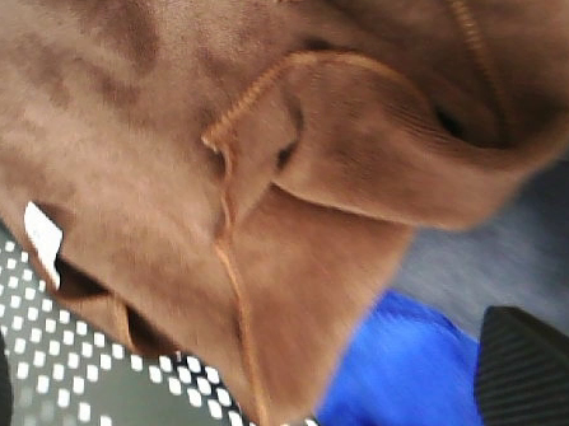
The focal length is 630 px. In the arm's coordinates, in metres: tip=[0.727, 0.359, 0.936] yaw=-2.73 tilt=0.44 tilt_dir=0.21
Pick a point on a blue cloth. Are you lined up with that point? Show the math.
Blue cloth: at (405, 399)
Where the gripper would land: (369, 204)
Error right in the image ≈ 0.017 m
Error up in the image ≈ -0.083 m
Image right, in the arm's axes = (cos(yaw), sin(yaw)) = (cos(-2.73), sin(-2.73)) = (-0.916, -0.400)
Image up, in the arm's axes = (-sin(yaw), cos(yaw)) = (0.400, -0.916)
Move = error right × image right + error up × image up = 0.017 × (-0.916, -0.400) + (-0.083) × (0.400, -0.916) = (-0.049, 0.069) m
Goal = tip + move = (0.727, 0.359) + (-0.049, 0.069) = (0.678, 0.428) m
Distance to move = √((-0.049)² + 0.069²) = 0.085 m
Lined up (within 0.02 m)? 0.085 ≥ 0.02, so no
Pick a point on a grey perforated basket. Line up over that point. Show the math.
Grey perforated basket: at (87, 349)
Where the gripper would land: (369, 204)
Error right in the image ≈ -0.115 m
Error up in the image ≈ -0.078 m
Image right, in the arm's axes = (cos(yaw), sin(yaw)) = (cos(-2.73), sin(-2.73)) = (-0.916, -0.400)
Image up, in the arm's axes = (-sin(yaw), cos(yaw)) = (0.400, -0.916)
Move = error right × image right + error up × image up = -0.115 × (-0.916, -0.400) + (-0.078) × (0.400, -0.916) = (0.074, 0.117) m
Goal = tip + move = (0.727, 0.359) + (0.074, 0.117) = (0.801, 0.476) m
Distance to move = √(0.074² + 0.117²) = 0.138 m
Lined up to begin with (within 0.02 m)? 0.138 ≥ 0.02, so no
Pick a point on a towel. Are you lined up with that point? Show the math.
Towel: at (214, 134)
Where the gripper would land: (369, 204)
Error right in the image ≈ -0.040 m
Error up in the image ≈ 0.029 m
Image right, in the arm's axes = (cos(yaw), sin(yaw)) = (cos(-2.73), sin(-2.73)) = (-0.916, -0.400)
Image up, in the arm's axes = (-sin(yaw), cos(yaw)) = (0.400, -0.916)
Move = error right × image right + error up × image up = -0.040 × (-0.916, -0.400) + 0.029 × (0.400, -0.916) = (0.048, -0.011) m
Goal = tip + move = (0.727, 0.359) + (0.048, -0.011) = (0.775, 0.348) m
Distance to move = √(0.048² + (-0.011)²) = 0.049 m
Lined up (within 0.02 m)? 0.049 ≥ 0.02, so no
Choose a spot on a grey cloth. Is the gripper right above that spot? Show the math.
Grey cloth: at (545, 235)
Where the gripper would land: (369, 204)
Error right in the image ≈ 0.058 m
Error up in the image ≈ -0.009 m
Image right, in the arm's axes = (cos(yaw), sin(yaw)) = (cos(-2.73), sin(-2.73)) = (-0.916, -0.400)
Image up, in the arm's axes = (-sin(yaw), cos(yaw)) = (0.400, -0.916)
Move = error right × image right + error up × image up = 0.058 × (-0.916, -0.400) + (-0.009) × (0.400, -0.916) = (-0.057, -0.015) m
Goal = tip + move = (0.727, 0.359) + (-0.057, -0.015) = (0.670, 0.344) m
Distance to move = √((-0.057)² + (-0.015)²) = 0.059 m
Lined up (within 0.02 m)? 0.059 ≥ 0.02, so no
